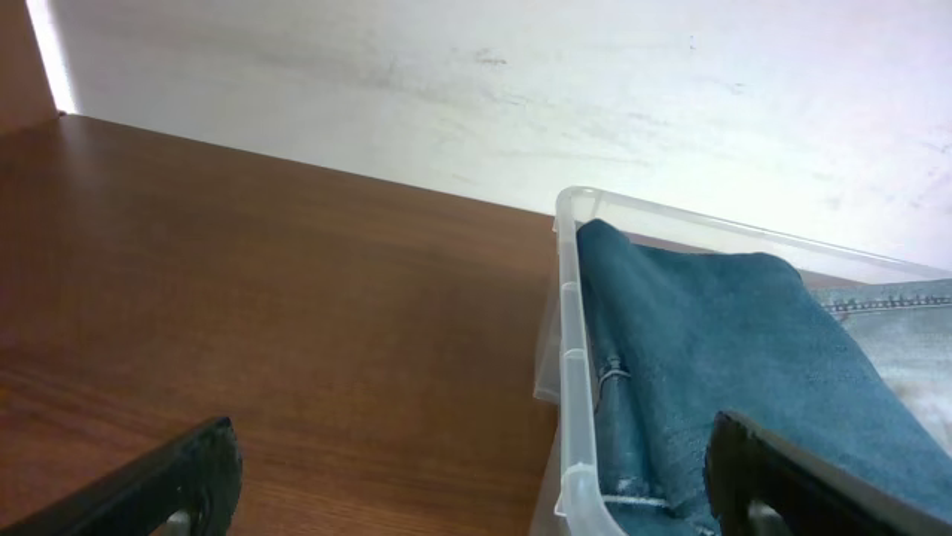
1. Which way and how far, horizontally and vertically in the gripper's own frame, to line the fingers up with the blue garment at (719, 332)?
right: 0.137 m; down: 0.080 m
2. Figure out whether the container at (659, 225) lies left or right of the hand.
right
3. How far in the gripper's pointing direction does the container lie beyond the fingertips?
0.268 m
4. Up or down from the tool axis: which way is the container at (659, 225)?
down
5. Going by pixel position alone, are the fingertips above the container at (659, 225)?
no
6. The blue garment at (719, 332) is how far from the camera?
0.272 m
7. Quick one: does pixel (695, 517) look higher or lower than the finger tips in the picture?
lower
